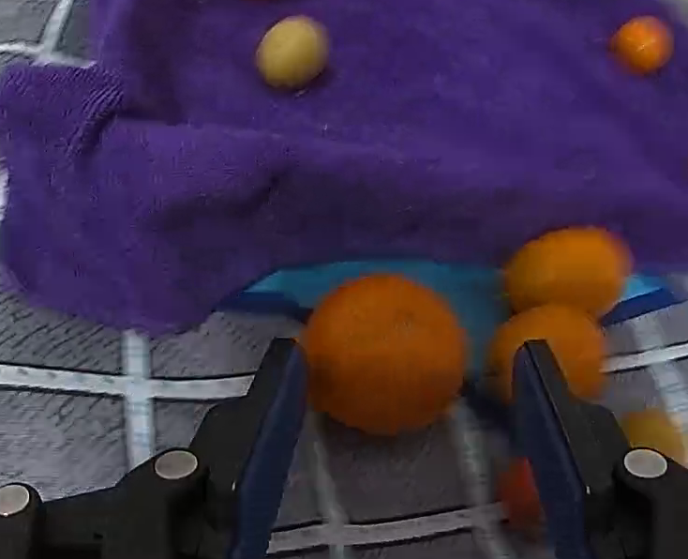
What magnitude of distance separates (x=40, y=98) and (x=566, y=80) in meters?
0.240

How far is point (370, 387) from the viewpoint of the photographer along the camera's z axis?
0.414 feet

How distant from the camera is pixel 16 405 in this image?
0.117 meters

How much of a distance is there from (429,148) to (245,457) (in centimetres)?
14.6

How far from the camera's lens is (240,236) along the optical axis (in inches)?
5.53

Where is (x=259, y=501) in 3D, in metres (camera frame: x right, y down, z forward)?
(-0.013, 0.033, 0.081)

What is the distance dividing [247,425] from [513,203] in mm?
104

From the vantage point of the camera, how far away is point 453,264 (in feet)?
0.566

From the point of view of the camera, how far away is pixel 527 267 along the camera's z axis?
0.536 ft

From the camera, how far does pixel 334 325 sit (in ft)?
0.426

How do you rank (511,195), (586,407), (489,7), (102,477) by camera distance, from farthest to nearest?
(489,7) → (511,195) → (102,477) → (586,407)

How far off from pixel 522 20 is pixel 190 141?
0.234m

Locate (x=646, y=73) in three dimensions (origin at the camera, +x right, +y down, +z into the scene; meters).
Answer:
(0.176, -0.118, 0.288)

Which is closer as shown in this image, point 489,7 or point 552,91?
point 552,91

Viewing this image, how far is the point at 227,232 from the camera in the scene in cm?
13.7

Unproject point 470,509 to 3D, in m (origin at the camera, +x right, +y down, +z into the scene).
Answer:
(0.030, 0.059, 0.136)

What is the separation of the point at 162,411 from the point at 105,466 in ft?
0.065

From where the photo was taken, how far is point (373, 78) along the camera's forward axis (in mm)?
216

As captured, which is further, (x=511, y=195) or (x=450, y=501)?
(x=511, y=195)

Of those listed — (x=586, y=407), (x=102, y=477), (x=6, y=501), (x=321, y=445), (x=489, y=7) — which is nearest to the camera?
(x=6, y=501)

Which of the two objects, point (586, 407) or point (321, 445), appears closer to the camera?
point (586, 407)

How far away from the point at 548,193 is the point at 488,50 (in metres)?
0.127

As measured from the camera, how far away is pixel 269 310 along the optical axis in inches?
5.98
